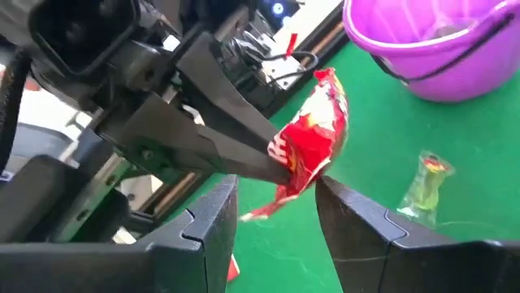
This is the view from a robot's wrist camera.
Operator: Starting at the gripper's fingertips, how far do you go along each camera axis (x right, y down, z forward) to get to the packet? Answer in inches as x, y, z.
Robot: (0.4, -0.7, -0.3)
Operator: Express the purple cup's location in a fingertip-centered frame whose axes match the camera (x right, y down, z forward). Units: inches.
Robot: (6.0, -3.2, 4.2)
